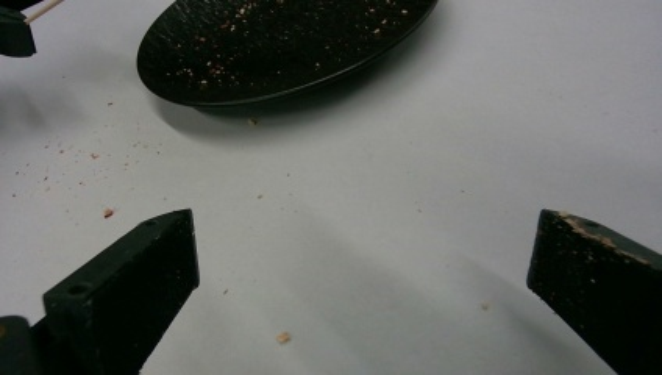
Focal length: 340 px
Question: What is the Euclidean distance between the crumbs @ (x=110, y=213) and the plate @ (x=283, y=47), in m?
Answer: Straight line: 0.140 m.

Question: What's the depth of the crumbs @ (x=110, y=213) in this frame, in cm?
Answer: Somewhere near 17.6 cm.

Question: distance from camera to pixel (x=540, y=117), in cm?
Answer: The camera is 15.0 cm from pixel (x=540, y=117).

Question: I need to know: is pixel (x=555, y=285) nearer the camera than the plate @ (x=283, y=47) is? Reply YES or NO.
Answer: YES.

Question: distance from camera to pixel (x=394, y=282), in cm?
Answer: Maybe 12.2 cm.

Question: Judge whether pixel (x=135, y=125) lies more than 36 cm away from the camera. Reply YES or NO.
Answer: NO.

